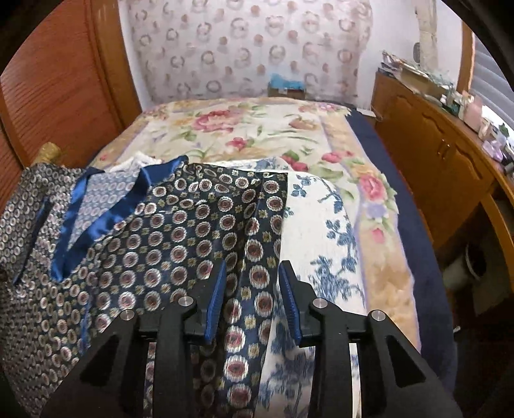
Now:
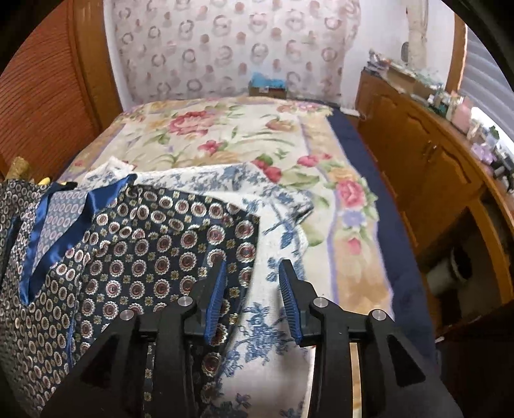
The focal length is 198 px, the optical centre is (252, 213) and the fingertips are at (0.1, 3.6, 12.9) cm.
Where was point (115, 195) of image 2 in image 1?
[171, 171]
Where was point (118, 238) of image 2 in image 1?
[178, 208]
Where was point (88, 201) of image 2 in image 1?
[141, 176]
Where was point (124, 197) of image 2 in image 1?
[181, 172]
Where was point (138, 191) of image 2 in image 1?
[196, 168]
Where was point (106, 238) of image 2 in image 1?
[164, 208]
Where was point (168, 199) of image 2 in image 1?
[227, 176]
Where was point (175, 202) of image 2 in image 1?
[235, 179]
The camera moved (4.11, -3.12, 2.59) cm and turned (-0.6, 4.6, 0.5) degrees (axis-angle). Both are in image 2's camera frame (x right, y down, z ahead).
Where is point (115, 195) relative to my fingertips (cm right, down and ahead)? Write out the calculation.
In image 1: (171, 171)
Lens distortion: too large to triangulate
Depth by eye ≈ 18.7 cm
Right of the camera ≈ -15.8 cm
Down from the camera ≈ -2.1 cm
From the fingertips = (right, down, depth) − fingertips = (-15.8, -2.1, 18.7) − (0.1, 3.6, 12.9) = (-15.9, -5.7, 5.8) cm
Between the fingers? no
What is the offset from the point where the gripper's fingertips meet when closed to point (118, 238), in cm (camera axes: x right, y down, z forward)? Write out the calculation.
In image 1: (178, 208)
Lens distortion: too large to triangulate
Depth by eye ≈ 15.6 cm
Right of the camera ≈ -12.8 cm
Down from the camera ≈ 2.4 cm
From the fingertips = (right, down, depth) − fingertips = (-12.8, 2.4, 15.6) − (0.1, 3.6, 12.9) = (-12.9, -1.2, 2.7) cm
Between the fingers? no
